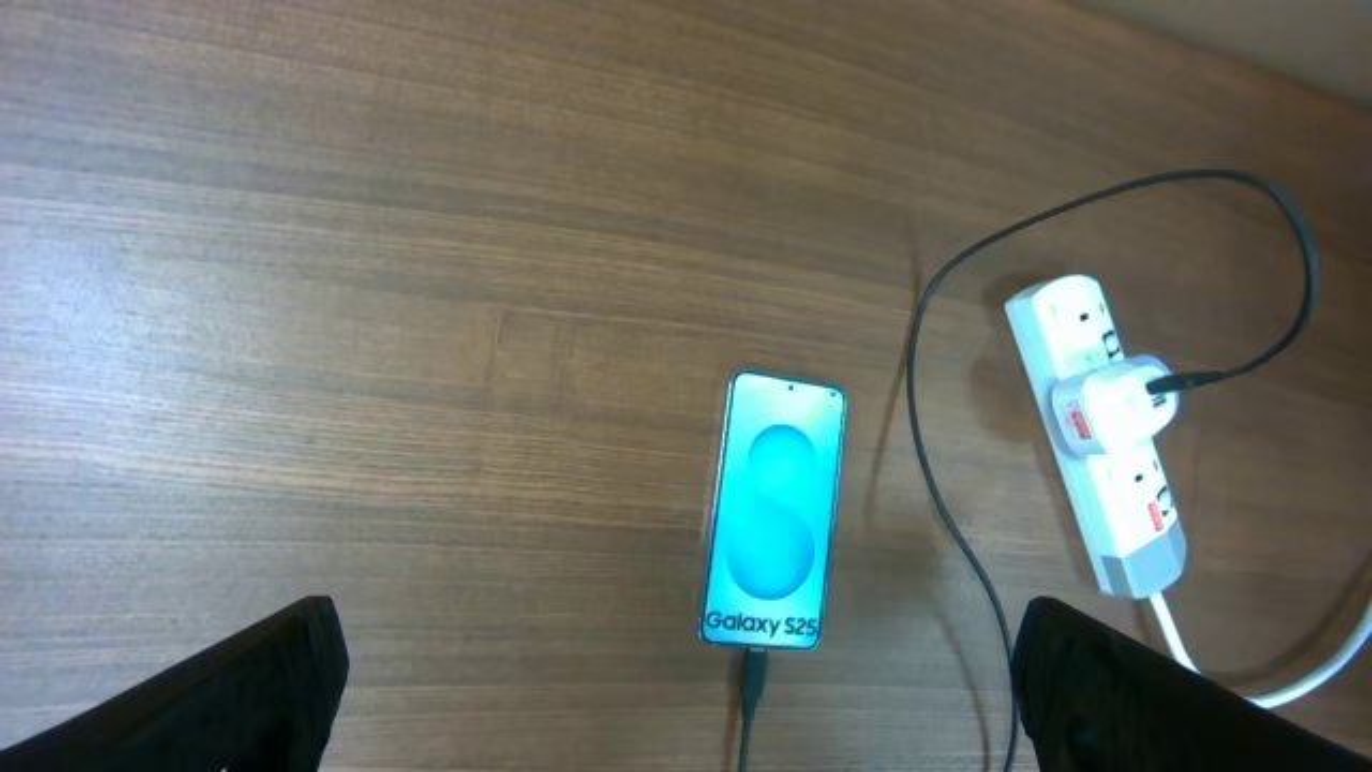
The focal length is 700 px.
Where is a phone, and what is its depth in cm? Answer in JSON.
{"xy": [774, 515], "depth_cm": 38.0}
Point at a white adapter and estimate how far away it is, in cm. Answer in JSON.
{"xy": [1102, 414], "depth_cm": 40.2}
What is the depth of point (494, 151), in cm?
36.1
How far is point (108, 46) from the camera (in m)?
0.313
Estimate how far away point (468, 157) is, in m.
0.357
